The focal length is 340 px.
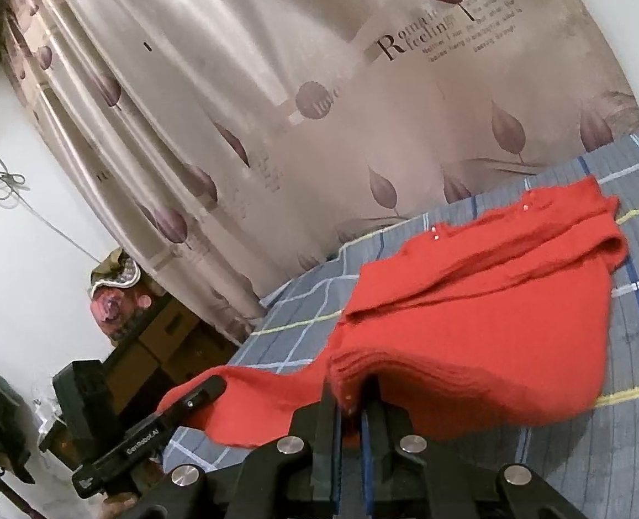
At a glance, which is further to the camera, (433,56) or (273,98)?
(273,98)

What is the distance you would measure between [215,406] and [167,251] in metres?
1.083

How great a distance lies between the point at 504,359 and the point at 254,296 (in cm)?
86.9

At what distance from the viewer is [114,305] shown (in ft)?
3.892

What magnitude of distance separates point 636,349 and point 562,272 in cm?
12.3

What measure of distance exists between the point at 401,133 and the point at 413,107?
5.9 centimetres

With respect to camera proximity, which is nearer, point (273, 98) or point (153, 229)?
point (273, 98)

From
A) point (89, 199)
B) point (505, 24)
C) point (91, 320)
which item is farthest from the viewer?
point (91, 320)

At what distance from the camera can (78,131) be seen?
41.20 inches

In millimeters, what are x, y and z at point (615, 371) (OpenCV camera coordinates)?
(213, 76, 166)

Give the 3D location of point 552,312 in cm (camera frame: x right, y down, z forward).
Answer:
(20.7, 4.3, 25.0)

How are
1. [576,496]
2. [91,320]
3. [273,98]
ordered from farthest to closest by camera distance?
1. [91,320]
2. [273,98]
3. [576,496]

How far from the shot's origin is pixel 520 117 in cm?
42.7

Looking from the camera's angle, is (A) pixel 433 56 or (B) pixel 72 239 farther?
(B) pixel 72 239

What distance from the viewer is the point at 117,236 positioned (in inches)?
46.31

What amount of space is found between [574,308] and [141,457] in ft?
1.278

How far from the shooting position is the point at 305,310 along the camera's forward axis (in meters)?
0.703

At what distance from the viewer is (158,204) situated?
999mm

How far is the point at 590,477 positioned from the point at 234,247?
0.949 meters

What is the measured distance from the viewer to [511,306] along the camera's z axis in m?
0.298

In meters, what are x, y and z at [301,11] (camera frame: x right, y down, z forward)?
(-0.042, -0.433, 0.477)

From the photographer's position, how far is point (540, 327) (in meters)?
0.249

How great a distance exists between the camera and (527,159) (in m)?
0.467
